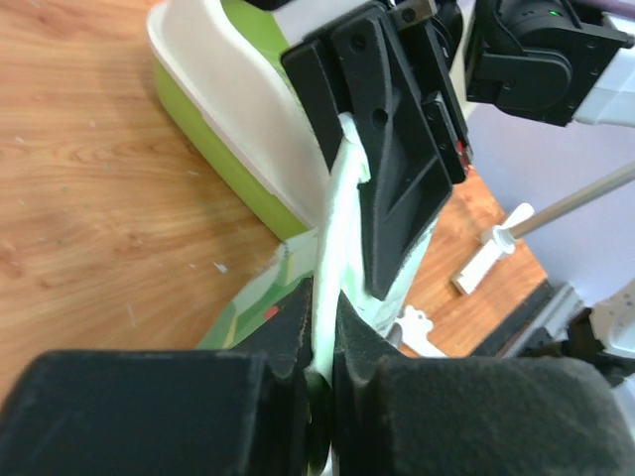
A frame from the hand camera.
> Depth check: which is nearer the camera, the spot at [49, 259] or the spot at [199, 303]?
The spot at [49, 259] sits closer.
> The spot at [436, 368]: less than 0.8 in from camera? Yes or no?
no
> Looking at this photo, what's the depth of the spot at [12, 260]?
It's roughly 11.5 in from the lens.
